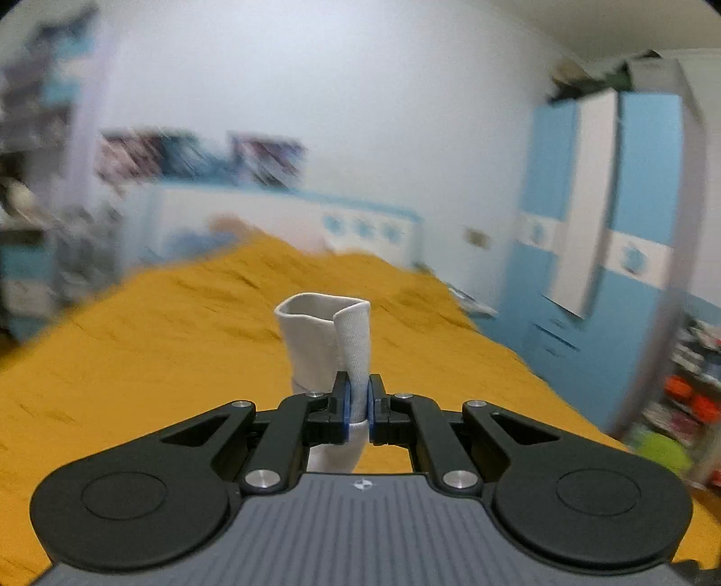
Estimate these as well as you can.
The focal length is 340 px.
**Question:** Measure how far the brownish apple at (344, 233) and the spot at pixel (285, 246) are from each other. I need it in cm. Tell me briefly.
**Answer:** I don't see a brownish apple.

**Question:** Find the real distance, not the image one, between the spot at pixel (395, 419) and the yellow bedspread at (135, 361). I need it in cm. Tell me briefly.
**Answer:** I'd say 80 cm.

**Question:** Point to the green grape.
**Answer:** I'd need a view that shows the green grape, and this one doesn't.

